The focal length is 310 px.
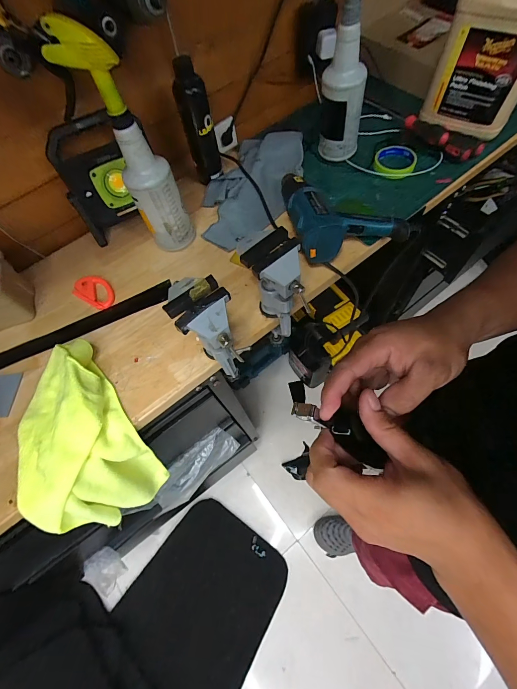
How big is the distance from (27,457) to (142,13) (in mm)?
714

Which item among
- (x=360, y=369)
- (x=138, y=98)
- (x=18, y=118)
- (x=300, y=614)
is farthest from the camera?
(x=300, y=614)

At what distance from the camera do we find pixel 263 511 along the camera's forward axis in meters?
1.133

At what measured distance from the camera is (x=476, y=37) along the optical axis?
545 millimetres

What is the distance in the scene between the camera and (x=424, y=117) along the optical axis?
2.195 ft

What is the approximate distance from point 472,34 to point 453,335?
26.28 inches

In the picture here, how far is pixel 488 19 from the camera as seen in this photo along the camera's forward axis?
0.525m

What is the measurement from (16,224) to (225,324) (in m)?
0.565

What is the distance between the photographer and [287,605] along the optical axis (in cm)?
100.4

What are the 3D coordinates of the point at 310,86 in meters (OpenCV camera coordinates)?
(0.134, -0.665, 0.788)

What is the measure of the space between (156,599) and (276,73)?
1.578 metres

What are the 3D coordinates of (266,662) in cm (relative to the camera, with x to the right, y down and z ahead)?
(2.4, 97.6, 93.6)

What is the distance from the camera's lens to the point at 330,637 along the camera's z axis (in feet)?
3.169

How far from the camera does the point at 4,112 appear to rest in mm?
525

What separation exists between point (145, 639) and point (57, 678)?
0.255 meters

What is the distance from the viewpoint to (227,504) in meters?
1.140

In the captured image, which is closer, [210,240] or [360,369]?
[360,369]

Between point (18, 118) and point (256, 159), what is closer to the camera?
point (18, 118)

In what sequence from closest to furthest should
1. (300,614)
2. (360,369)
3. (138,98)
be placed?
1. (360,369)
2. (138,98)
3. (300,614)

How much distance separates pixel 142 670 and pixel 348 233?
136.1 centimetres

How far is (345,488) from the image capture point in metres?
0.193

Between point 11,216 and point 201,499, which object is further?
point 201,499

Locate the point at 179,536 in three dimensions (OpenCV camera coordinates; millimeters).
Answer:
(-287, 694, 1107)
